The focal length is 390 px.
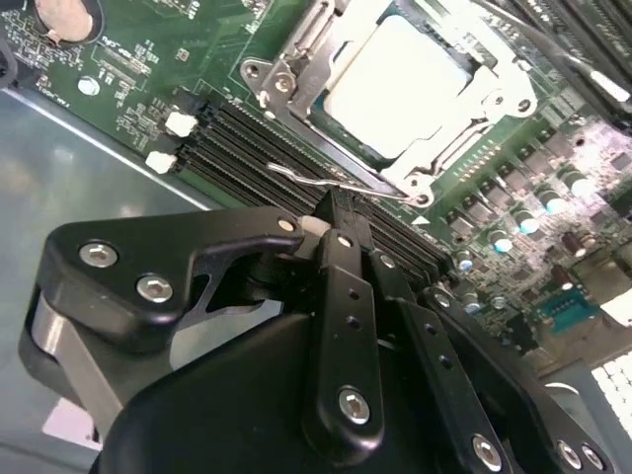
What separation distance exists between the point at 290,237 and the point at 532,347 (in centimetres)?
16.9

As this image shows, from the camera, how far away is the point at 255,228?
102mm

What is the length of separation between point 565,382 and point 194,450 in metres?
0.213

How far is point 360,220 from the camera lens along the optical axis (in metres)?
0.143

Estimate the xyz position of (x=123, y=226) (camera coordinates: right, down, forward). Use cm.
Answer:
(-3.9, -0.2, 7.9)

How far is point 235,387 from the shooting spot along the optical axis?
6.3 centimetres

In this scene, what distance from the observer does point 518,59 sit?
0.477ft

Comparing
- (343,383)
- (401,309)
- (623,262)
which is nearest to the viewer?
(343,383)

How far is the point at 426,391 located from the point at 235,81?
13.4 cm

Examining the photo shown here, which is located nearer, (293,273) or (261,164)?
(293,273)

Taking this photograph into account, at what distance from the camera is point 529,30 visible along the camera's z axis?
5.49 inches

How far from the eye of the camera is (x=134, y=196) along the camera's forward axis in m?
0.167

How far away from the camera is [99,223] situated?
3.02 inches

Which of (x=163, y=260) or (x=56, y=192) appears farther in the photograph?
(x=56, y=192)

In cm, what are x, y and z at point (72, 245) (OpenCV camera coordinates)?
(-4.3, 0.2, 6.9)

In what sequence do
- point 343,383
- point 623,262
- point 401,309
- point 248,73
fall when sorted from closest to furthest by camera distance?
point 343,383 → point 401,309 → point 248,73 → point 623,262

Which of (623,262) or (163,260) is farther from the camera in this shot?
(623,262)

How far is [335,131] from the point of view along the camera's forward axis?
0.165 metres

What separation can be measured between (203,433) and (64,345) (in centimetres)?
3.3

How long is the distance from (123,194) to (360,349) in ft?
0.436

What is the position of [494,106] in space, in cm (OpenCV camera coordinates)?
(7.0, -5.0, 15.1)

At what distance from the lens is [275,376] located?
6.9 centimetres

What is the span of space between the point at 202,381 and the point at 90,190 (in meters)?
0.133
